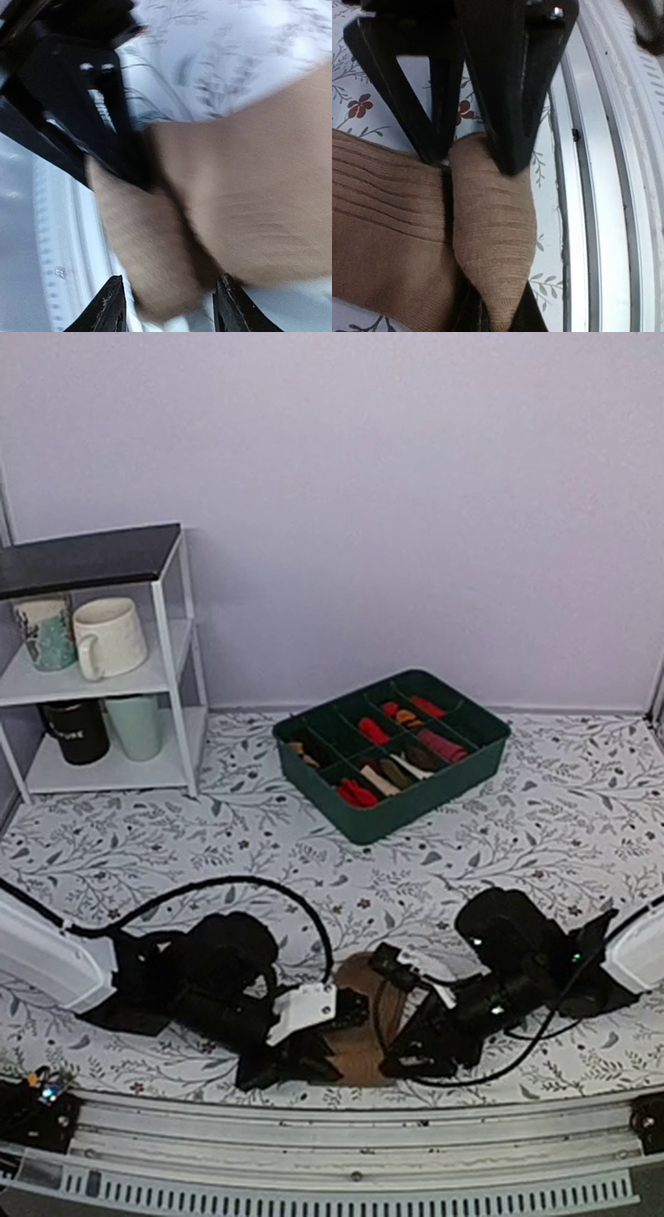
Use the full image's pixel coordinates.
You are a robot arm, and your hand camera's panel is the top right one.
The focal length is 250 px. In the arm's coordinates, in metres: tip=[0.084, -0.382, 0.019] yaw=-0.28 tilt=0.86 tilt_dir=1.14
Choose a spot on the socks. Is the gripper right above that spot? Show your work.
Socks: at (380, 223)
Going straight down, the gripper lands at: (500, 287)
Offset right in the picture ≈ -0.056 m
Offset up in the picture ≈ 0.025 m
Picture right, in the arm's axes = (cos(yaw), sin(yaw)) = (cos(-0.28), sin(-0.28)) = (0.961, -0.276)
Picture up, in the arm's axes = (-sin(yaw), cos(yaw)) = (0.276, 0.961)
Move = offset right * picture right + offset up * picture up = -0.056 * (0.961, -0.276) + 0.025 * (0.276, 0.961) = (-0.047, 0.039) m
Target = tip + move = (0.084, -0.382) + (-0.047, 0.039) = (0.037, -0.343) m
Distance to move = sqrt((-0.047)^2 + 0.039^2) = 0.061 m
Lined up (within 0.02 m)? 0.061 >= 0.02, so no
